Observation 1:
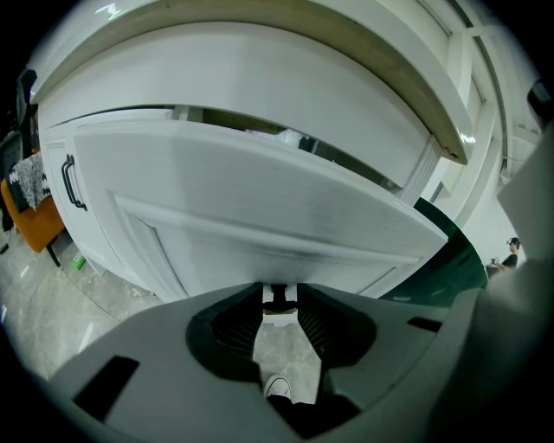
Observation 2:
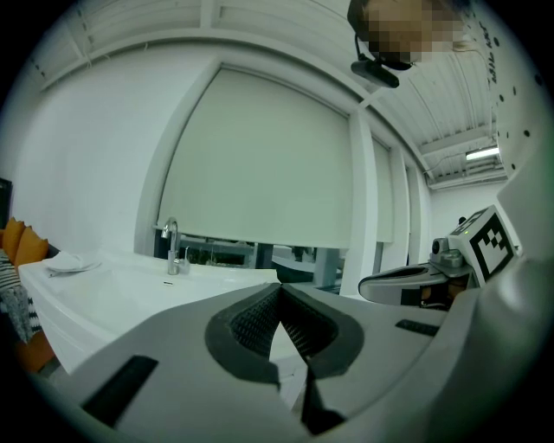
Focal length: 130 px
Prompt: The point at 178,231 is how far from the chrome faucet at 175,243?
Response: 25.9 cm

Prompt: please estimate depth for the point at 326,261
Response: 143.6 cm

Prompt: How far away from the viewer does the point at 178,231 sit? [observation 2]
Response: 68.2 cm

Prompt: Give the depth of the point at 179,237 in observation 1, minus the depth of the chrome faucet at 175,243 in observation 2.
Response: -40.6 cm

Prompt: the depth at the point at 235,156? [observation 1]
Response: 5.3 cm

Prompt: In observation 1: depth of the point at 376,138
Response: 10.4 cm

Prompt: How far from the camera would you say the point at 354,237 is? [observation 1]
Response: 8.2 cm

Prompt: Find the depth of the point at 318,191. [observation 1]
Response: 6.5 cm

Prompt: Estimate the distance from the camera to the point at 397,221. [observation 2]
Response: 149.9 cm

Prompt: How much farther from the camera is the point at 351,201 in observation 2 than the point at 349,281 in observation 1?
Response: 106.9 cm

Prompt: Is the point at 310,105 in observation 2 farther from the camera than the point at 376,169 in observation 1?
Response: yes

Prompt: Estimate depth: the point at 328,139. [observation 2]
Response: 111.3 cm

